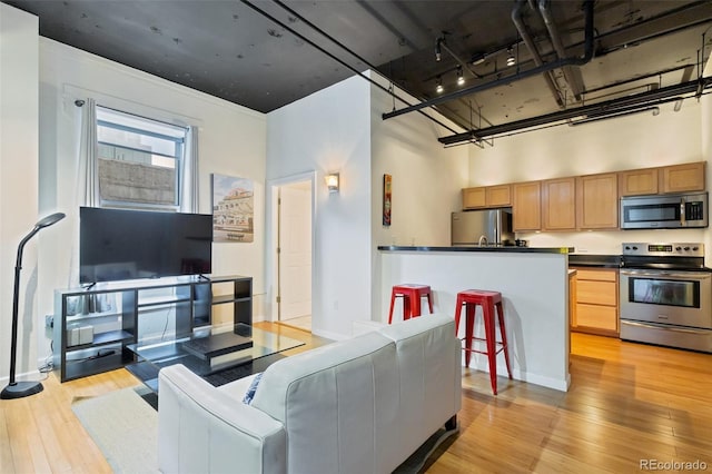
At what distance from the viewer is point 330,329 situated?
450 centimetres

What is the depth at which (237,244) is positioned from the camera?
199 inches

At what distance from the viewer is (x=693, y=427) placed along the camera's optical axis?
2293mm

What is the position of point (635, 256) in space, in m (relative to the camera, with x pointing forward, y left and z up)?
(4.79, -4.01, -0.28)

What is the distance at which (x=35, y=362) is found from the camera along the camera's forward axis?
10.1ft

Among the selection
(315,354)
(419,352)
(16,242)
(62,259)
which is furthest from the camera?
(62,259)

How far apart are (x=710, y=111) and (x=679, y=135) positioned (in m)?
0.52

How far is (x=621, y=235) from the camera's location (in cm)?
496

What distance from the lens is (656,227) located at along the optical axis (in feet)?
14.7

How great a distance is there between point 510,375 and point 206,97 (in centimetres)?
505

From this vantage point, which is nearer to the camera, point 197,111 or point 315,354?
point 315,354

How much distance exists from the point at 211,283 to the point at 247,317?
71cm

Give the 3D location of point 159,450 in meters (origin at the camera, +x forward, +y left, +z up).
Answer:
(1.54, 0.91, -0.98)

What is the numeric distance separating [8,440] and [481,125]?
667 cm

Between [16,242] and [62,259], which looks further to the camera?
[62,259]

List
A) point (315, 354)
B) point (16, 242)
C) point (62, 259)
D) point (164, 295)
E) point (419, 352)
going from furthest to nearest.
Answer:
point (164, 295) > point (62, 259) > point (16, 242) > point (419, 352) > point (315, 354)

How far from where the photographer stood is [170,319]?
13.9 feet

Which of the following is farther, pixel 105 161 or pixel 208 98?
pixel 208 98

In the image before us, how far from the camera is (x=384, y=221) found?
429 cm

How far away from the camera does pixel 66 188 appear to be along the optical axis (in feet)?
11.6

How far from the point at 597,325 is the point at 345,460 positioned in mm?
4578

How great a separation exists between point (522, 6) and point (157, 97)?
4.14 meters

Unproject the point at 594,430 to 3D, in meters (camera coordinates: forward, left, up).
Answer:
(2.26, -1.61, -1.30)
